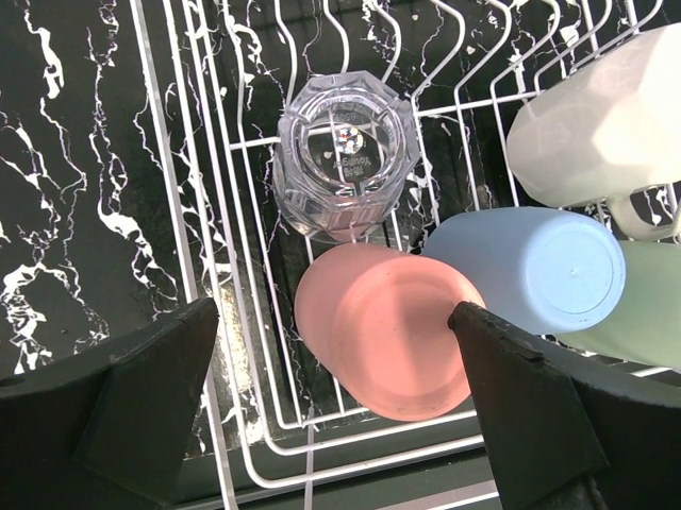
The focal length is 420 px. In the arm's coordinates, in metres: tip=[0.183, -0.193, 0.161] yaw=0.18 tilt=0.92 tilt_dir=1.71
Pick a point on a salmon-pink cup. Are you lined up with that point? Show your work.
Salmon-pink cup: at (375, 305)
Spot straight below the gripper: (336, 312)
Error right in the picture ≈ 0.013 m
Error up in the picture ≈ 0.004 m
Picture right, in the arm's axes = (cos(yaw), sin(yaw)) = (cos(0.18), sin(0.18)) = (0.984, 0.179)
Picture up, in the arm's axes = (-sin(yaw), cos(yaw)) = (-0.179, 0.984)
Move = error right × picture right + error up × picture up = 0.013 × (0.984, 0.179) + 0.004 × (-0.179, 0.984) = (0.012, 0.006) m
Goal = tip + move = (0.183, -0.193) + (0.012, 0.006) = (0.195, -0.187) m
Length of the move = √(0.012² + 0.006²) = 0.013 m
Lined up (within 0.02 m)? 0.013 < 0.02, so yes
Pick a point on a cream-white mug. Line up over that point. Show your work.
Cream-white mug: at (597, 138)
Spot straight below the gripper: (336, 312)
Error right in the picture ≈ 0.131 m
Error up in the picture ≈ 0.084 m
Picture right, in the arm's axes = (cos(yaw), sin(yaw)) = (cos(0.18), sin(0.18)) = (0.984, 0.179)
Picture up, in the arm's axes = (-sin(yaw), cos(yaw)) = (-0.179, 0.984)
Move = error right × picture right + error up × picture up = 0.131 × (0.984, 0.179) + 0.084 × (-0.179, 0.984) = (0.114, 0.106) m
Goal = tip + move = (0.183, -0.193) + (0.114, 0.106) = (0.297, -0.087) m
Length of the move = √(0.114² + 0.106²) = 0.156 m
Lined up already (within 0.02 m)? 0.156 ≥ 0.02, so no
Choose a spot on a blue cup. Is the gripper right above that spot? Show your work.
Blue cup: at (545, 268)
Spot straight below the gripper: (336, 312)
Error right in the picture ≈ 0.093 m
Error up in the picture ≈ 0.018 m
Picture right, in the arm's axes = (cos(yaw), sin(yaw)) = (cos(0.18), sin(0.18)) = (0.984, 0.179)
Picture up, in the arm's axes = (-sin(yaw), cos(yaw)) = (-0.179, 0.984)
Move = error right × picture right + error up × picture up = 0.093 × (0.984, 0.179) + 0.018 × (-0.179, 0.984) = (0.088, 0.034) m
Goal = tip + move = (0.183, -0.193) + (0.088, 0.034) = (0.271, -0.159) m
Length of the move = √(0.088² + 0.034²) = 0.094 m
Lined up (within 0.02 m)? 0.094 ≥ 0.02, so no
